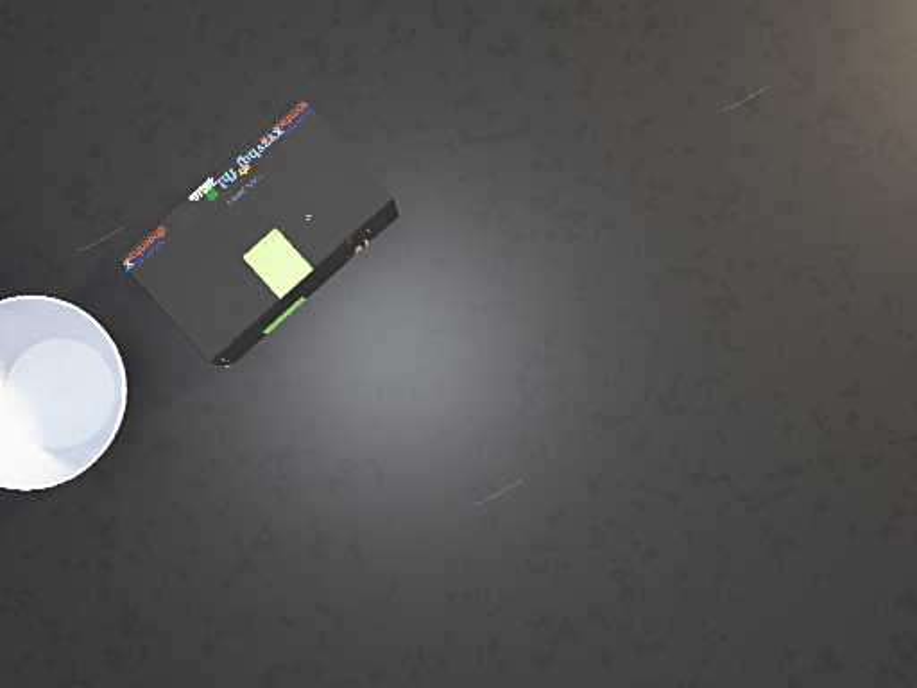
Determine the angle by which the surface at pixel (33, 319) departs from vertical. 27 deg.
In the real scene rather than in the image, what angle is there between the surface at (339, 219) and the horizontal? 0 deg.
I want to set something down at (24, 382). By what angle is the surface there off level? 0 deg.
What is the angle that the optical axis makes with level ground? 86 deg.
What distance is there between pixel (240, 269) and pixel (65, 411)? 11 cm.
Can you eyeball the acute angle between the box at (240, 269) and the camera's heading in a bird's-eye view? 46 deg.
